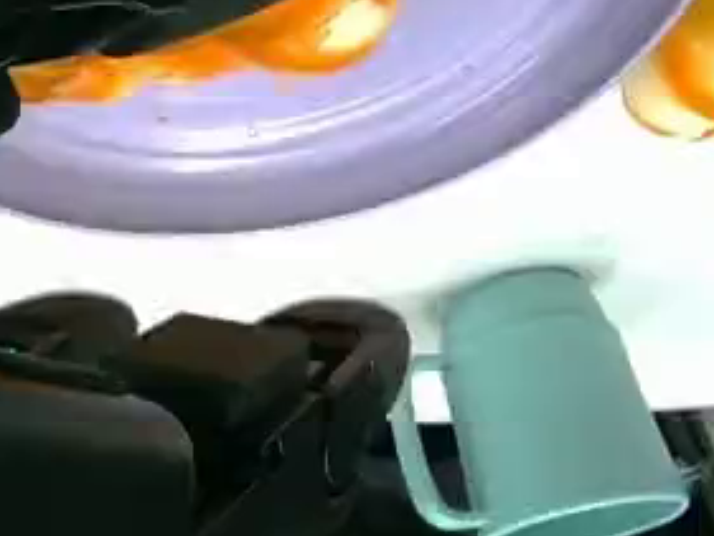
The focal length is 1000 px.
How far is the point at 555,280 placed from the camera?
40.7cm

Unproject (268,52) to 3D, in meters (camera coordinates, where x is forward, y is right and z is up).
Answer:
(0.196, -0.018, 0.043)

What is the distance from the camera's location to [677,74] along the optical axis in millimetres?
262

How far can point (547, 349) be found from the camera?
0.391 meters

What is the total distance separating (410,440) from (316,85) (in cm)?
17.3

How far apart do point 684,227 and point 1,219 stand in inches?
10.06

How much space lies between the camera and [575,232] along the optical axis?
0.387 m

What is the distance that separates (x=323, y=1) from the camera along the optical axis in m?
0.182

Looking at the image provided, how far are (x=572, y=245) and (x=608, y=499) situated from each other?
0.095 m

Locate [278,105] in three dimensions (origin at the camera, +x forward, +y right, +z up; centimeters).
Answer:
(26.2, -2.1, 4.3)

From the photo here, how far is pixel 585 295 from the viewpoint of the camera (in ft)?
1.346

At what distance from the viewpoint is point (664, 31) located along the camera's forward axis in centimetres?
23.6

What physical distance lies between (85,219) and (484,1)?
11.6 cm

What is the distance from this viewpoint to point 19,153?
242 mm

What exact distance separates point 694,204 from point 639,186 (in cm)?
3.3

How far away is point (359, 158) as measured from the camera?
28.0 centimetres

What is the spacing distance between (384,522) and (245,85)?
709mm

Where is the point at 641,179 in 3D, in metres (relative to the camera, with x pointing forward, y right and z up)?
(0.359, 0.097, 0.032)
